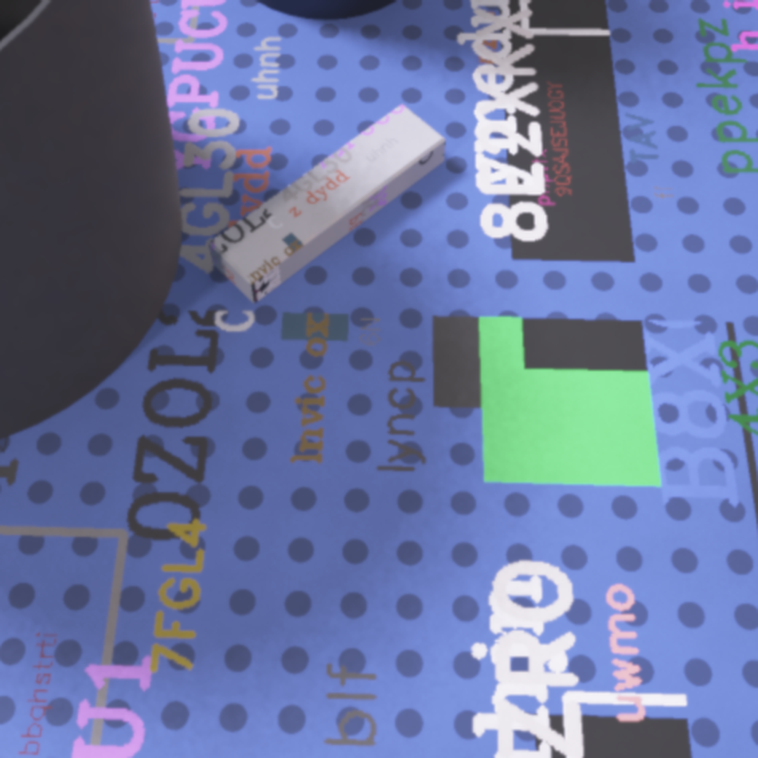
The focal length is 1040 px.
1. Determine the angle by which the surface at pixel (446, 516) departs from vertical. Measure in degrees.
90
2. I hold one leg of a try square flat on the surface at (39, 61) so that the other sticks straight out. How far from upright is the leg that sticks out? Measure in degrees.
90
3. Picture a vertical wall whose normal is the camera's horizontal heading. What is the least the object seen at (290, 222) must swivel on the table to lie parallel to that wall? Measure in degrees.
43
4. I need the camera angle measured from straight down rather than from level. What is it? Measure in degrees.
27
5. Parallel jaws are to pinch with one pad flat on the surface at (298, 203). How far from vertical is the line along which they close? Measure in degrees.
0
